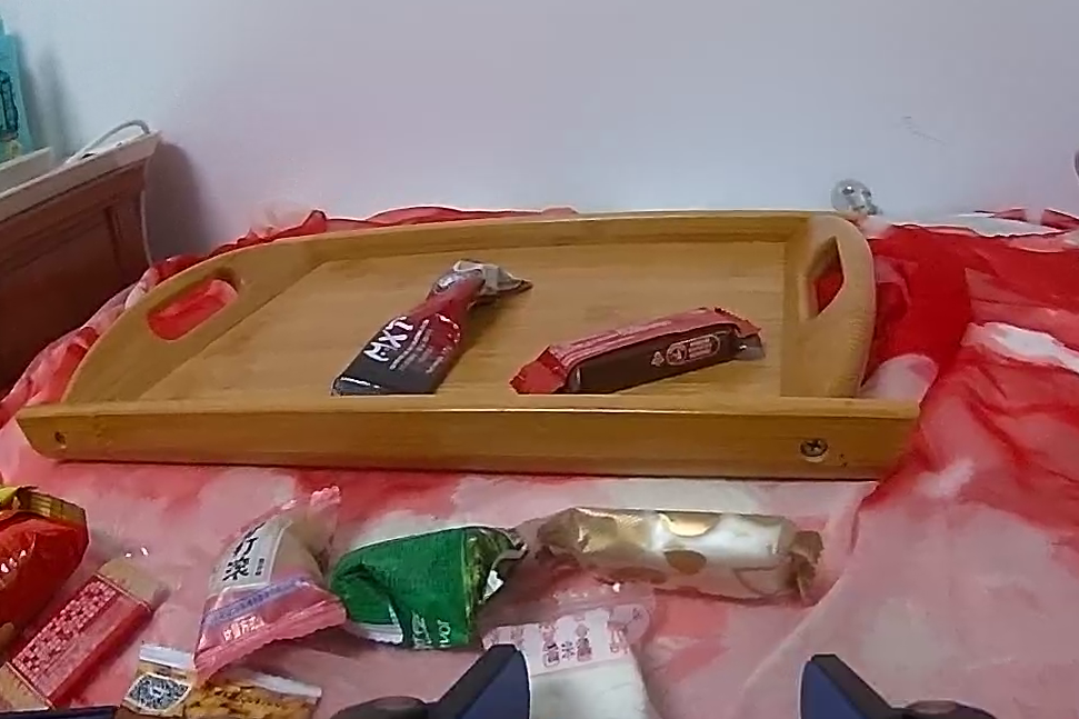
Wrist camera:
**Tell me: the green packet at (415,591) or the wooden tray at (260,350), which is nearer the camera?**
The green packet.

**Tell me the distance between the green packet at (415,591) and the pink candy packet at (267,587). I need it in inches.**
~1.7 inches.

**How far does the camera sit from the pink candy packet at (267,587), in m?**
~0.198 metres.

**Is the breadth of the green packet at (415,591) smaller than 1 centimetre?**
No.

